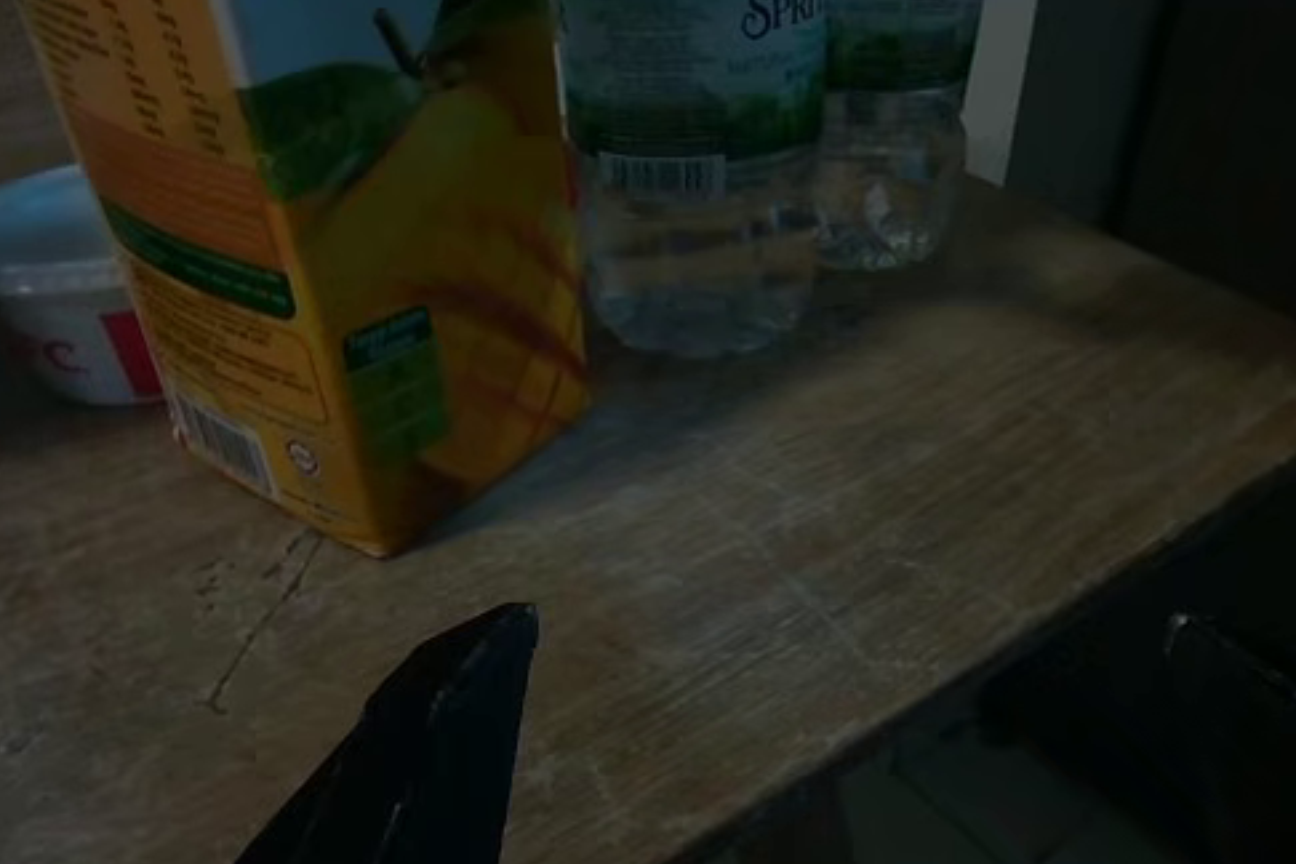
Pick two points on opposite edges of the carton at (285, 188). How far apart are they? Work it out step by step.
Real span ≈ 10.2 cm
Edges: (98, 202), (569, 168)
Span in the image = √((569 − 98)² + (202 − 168)²) = 472 px
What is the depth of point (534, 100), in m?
0.251
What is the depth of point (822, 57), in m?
0.305
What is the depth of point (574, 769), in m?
0.220
